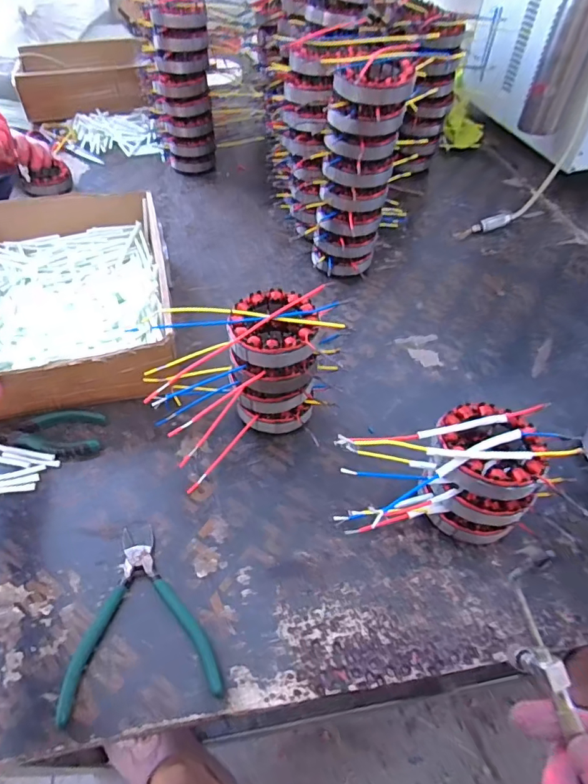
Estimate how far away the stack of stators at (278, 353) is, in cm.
49.3
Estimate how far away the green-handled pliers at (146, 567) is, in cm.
39.8
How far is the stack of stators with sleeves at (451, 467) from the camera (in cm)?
42.0
